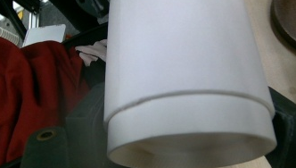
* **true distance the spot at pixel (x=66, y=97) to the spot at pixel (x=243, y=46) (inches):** 10.2
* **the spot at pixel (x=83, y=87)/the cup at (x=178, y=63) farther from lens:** spot at pixel (x=83, y=87)
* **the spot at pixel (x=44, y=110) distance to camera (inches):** 9.3
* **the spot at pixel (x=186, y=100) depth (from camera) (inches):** 1.9
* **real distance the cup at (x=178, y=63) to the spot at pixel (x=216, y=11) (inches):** 0.9
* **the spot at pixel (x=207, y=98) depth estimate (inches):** 1.9
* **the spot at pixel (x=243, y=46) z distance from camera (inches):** 2.3
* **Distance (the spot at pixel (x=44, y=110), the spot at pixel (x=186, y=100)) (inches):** 9.1
